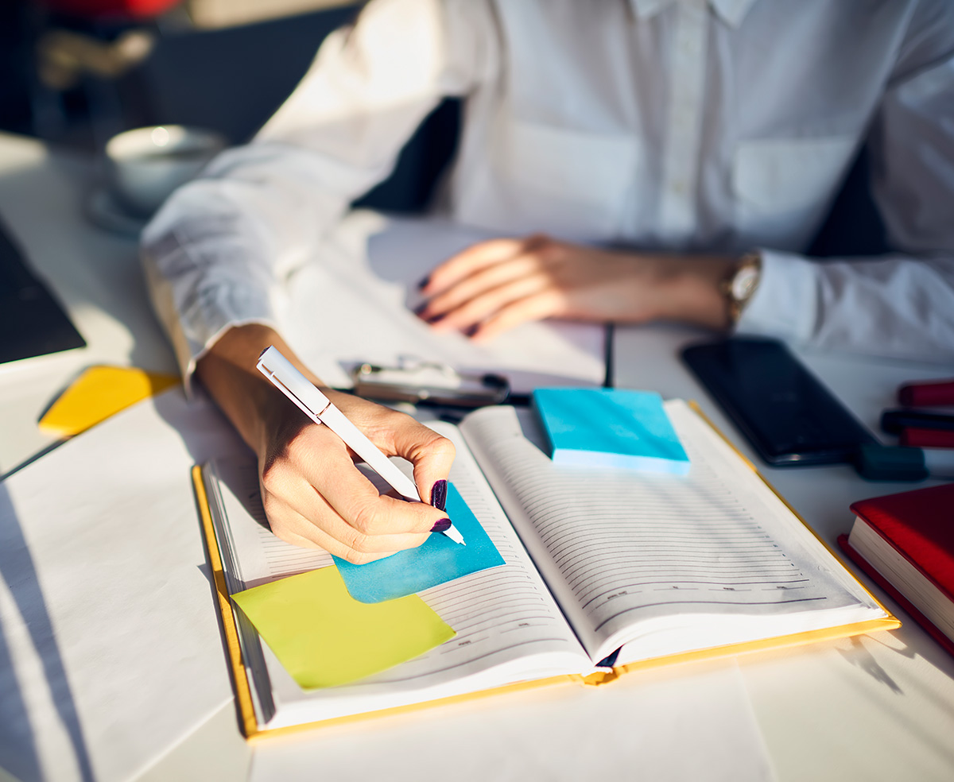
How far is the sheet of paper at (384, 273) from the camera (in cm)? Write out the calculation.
Opposite edges: (279, 326), (602, 328)
Physical size across the view ≈ 38.5 cm
Size in the image = √((602 − 279)² + (328 − 326)²) = 323 px
Focal length ≈ 650 px
Distance = focal length × physical size / size in the image = 650 × 38.5 / 323 = 77.5 cm
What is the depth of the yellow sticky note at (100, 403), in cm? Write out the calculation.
Opposite edges: (45, 432), (163, 373)
Physical size across the view ≈ 12.8 cm
Size in the image = √((163 − 45)² + (432 − 373)²) = 132 px
Distance = focal length × physical size / size in the image = 650 × 12.8 / 132 = 63.0 cm
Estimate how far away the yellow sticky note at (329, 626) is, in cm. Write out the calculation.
Opposite edges: (231, 597), (454, 633)
Physical size across the view ≈ 13.9 cm
Size in the image = √((454 − 231)² + (633 − 597)²) = 226 px
Distance = focal length × physical size / size in the image = 650 × 13.9 / 226 = 40.0 cm
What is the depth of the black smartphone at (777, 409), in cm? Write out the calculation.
Opposite edges: (681, 351), (874, 442)
Physical size across the view ≈ 22.3 cm
Size in the image = √((874 − 681)² + (442 − 351)²) = 213 px
Distance = focal length × physical size / size in the image = 650 × 22.3 / 213 = 68.1 cm
